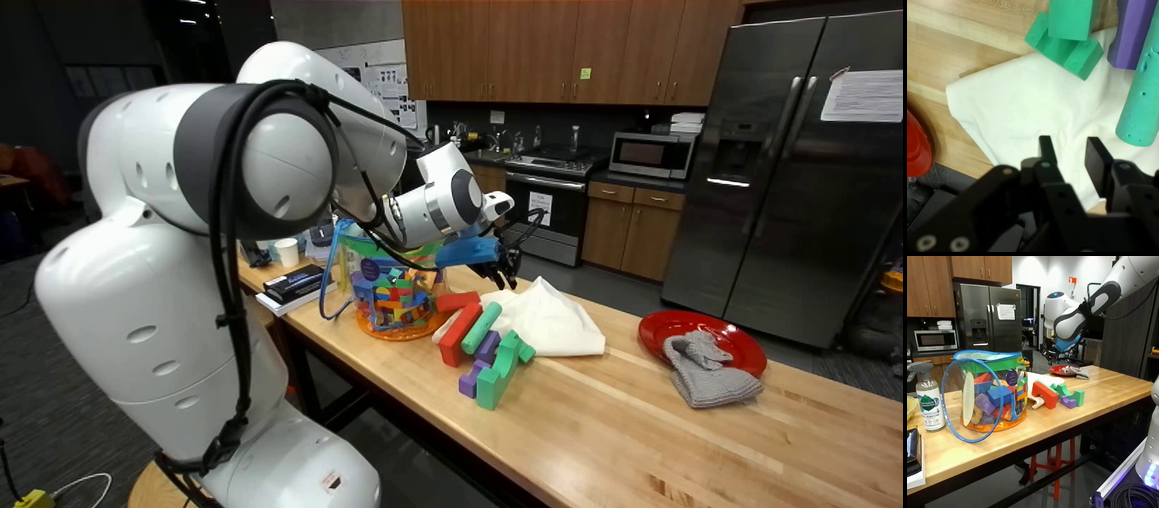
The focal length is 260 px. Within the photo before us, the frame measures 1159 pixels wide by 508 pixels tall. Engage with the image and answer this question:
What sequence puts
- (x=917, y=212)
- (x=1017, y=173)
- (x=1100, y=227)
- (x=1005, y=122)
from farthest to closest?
(x=917, y=212) → (x=1005, y=122) → (x=1017, y=173) → (x=1100, y=227)

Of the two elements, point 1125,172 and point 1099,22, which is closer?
point 1125,172

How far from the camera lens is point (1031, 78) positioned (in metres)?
0.32

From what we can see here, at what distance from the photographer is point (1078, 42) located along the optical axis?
0.840 feet

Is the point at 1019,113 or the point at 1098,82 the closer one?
the point at 1098,82

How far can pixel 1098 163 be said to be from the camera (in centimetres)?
14.7

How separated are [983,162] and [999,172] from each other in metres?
0.40

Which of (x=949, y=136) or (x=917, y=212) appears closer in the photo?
(x=949, y=136)

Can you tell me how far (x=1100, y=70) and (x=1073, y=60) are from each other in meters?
0.06

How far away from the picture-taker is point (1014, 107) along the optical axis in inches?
13.86

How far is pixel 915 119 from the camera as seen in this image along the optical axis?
17.46 inches

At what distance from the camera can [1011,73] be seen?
1.082 feet

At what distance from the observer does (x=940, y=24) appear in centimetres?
35.0

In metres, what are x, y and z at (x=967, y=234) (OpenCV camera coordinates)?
(-0.021, 0.035, 0.082)

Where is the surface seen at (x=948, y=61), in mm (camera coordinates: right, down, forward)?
(-127, -96, 381)

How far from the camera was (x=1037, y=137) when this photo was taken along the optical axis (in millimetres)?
365

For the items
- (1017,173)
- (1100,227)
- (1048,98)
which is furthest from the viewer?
(1048,98)

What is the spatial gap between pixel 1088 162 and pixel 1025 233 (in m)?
2.54

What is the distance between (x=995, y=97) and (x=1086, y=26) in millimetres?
172

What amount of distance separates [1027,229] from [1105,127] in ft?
7.71

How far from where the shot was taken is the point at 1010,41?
331 millimetres

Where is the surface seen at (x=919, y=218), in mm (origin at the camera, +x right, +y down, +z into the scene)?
(-965, 788, 2143)

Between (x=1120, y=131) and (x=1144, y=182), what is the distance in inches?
5.95
